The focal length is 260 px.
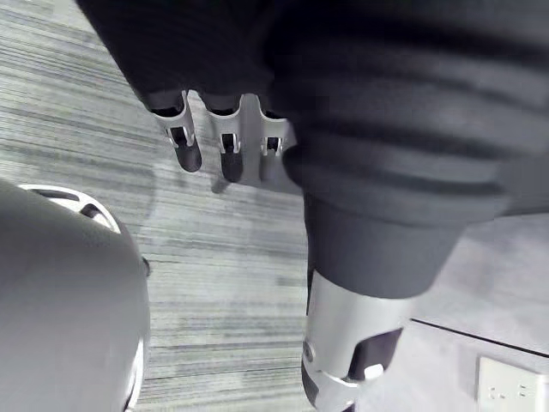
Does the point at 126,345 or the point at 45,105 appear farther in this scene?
the point at 45,105

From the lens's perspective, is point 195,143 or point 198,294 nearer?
point 195,143

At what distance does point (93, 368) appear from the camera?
0.109m

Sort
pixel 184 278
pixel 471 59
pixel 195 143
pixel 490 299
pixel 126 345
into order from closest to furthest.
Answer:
pixel 471 59 → pixel 126 345 → pixel 195 143 → pixel 490 299 → pixel 184 278

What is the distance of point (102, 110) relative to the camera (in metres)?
0.530

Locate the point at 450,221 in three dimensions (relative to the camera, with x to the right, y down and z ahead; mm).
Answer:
(31, 2, 47)

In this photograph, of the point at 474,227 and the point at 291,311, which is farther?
the point at 291,311

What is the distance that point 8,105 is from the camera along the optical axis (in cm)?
46.3

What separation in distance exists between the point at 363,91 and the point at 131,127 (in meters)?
0.624

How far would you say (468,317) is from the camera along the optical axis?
1.582 feet

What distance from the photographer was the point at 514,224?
1.448 feet

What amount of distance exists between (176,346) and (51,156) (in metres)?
0.453

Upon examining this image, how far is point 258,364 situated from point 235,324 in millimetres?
121

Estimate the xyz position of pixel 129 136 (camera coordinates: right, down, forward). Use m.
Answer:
(-0.318, -0.160, 0.547)

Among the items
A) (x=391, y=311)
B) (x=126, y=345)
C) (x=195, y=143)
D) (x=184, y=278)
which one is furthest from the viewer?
(x=184, y=278)

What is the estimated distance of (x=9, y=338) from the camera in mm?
86

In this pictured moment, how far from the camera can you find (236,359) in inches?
24.46

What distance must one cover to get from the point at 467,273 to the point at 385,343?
1.793 ft

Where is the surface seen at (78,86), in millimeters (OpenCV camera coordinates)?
(-399, -250, 513)

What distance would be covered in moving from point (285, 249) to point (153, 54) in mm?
644

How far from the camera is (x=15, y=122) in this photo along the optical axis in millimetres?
468

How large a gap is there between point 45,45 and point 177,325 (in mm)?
614

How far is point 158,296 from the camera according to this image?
1.833ft
